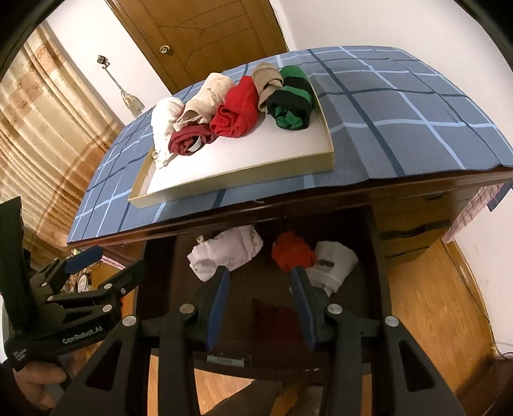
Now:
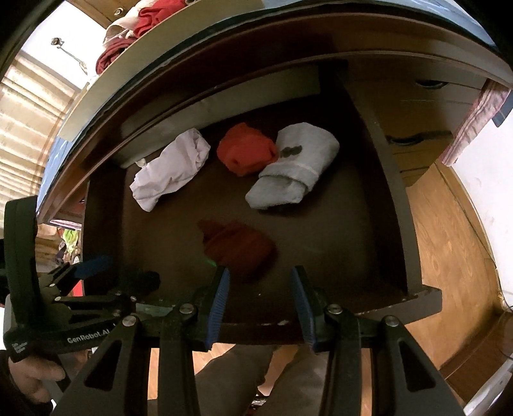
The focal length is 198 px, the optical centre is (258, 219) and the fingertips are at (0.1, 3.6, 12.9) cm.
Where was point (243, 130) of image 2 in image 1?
[292, 240]
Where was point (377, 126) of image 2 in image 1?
[381, 252]
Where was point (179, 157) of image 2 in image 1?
[237, 246]
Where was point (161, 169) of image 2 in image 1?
[219, 250]
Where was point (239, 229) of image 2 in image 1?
[282, 310]
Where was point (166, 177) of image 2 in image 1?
[223, 258]
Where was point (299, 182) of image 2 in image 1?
[329, 288]
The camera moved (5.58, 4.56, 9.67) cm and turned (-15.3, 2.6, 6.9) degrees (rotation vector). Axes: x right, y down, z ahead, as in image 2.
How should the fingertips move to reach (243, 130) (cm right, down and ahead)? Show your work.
Match in image 1: (292, 240)
Lens distortion: too large to triangulate
Depth: about 20.9 cm
Right of the camera: about -1.8 cm
Down from the camera: about -10.2 cm
From the fingertips = (right, down, depth) - fingertips = (-1.8, -10.2, 20.9) - (0.1, 3.6, 12.9) = (-1.9, -13.8, 8.0) cm
Between the fingers? no
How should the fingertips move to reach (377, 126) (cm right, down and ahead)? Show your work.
Match in image 1: (381, 252)
Lens distortion: too large to triangulate
Depth: about 11.5 cm
Right of the camera: about 8.9 cm
Down from the camera: about -7.0 cm
From the fingertips = (right, down, depth) - fingertips = (8.9, -7.0, 11.5) - (0.1, 3.6, 12.9) = (8.8, -10.6, -1.4) cm
Between the fingers? no
